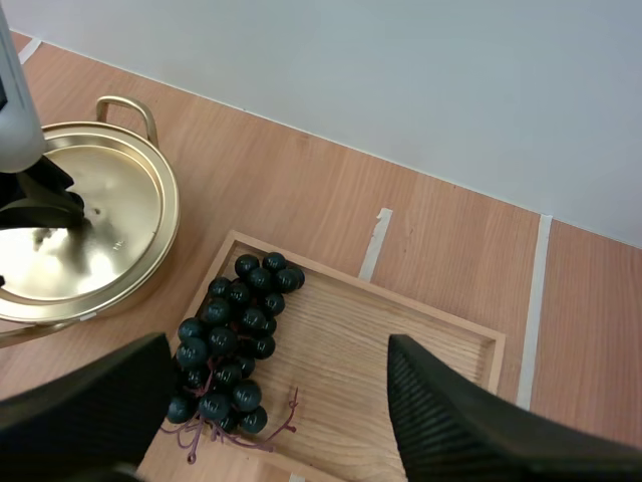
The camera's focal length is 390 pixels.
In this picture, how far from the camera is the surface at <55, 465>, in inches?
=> 2.7 inches
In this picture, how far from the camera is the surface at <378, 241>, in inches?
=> 15.2 inches
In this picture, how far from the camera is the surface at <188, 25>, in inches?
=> 14.1 inches
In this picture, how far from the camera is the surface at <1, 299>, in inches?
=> 10.4 inches
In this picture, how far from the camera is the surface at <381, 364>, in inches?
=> 13.0 inches
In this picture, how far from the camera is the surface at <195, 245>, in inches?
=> 14.6 inches
